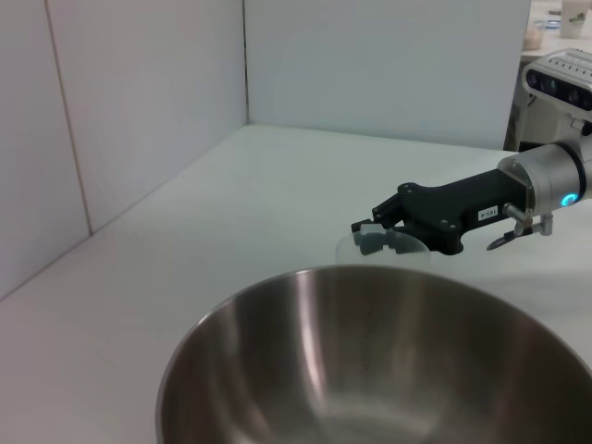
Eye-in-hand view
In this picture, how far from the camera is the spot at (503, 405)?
36.7 cm

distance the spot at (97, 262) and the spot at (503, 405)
38.1 cm

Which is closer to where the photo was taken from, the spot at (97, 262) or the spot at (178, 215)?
The spot at (97, 262)

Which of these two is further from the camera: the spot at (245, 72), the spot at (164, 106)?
The spot at (245, 72)

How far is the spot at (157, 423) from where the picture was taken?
29.8 cm

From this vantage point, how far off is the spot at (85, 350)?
44.0 cm

